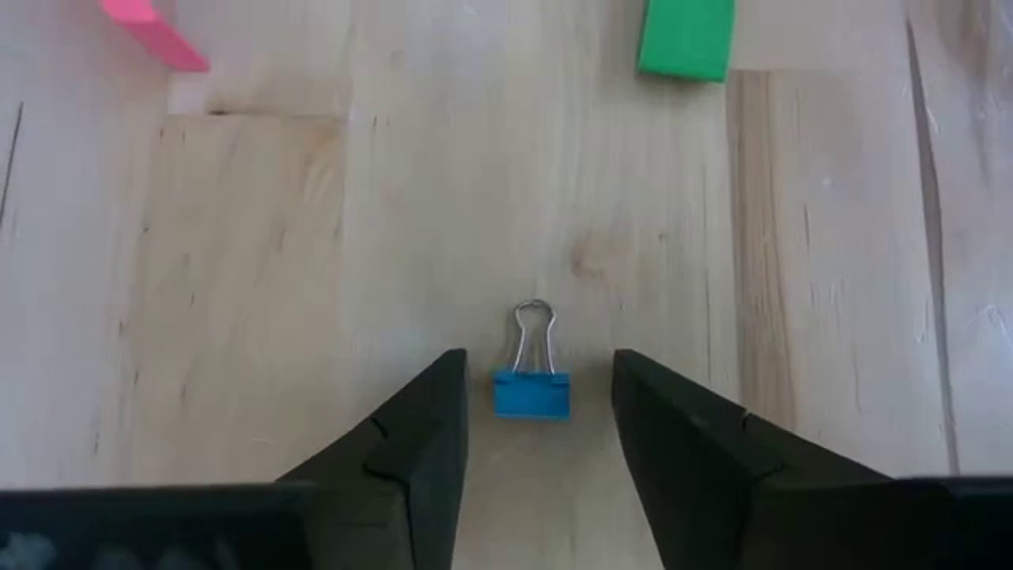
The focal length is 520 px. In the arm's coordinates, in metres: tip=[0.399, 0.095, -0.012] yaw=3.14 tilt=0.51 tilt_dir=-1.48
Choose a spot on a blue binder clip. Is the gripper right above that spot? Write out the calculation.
Blue binder clip: pixel (532, 388)
Where the gripper would land: (553, 368)
Error right in the image ≈ -0.004 m
Error up in the image ≈ -0.004 m
Image right, in the arm's axes = (cos(yaw), sin(yaw)) = (cos(3.14), sin(3.14)) = (-1.000, 0.002)
Image up, in the arm's axes = (-sin(yaw), cos(yaw)) = (-0.002, -1.000)
Move = error right * image right + error up * image up = -0.004 * (-1.000, 0.002) + (-0.004) * (-0.002, -1.000) = (0.004, 0.004) m
Target = tip + move = (0.399, 0.095) + (0.004, 0.004) = (0.403, 0.099) m
Length of the move = sqrt(0.004^2 + 0.004^2) = 0.006 m
Lined up (within 0.02 m)? 0.006 < 0.02, so yes
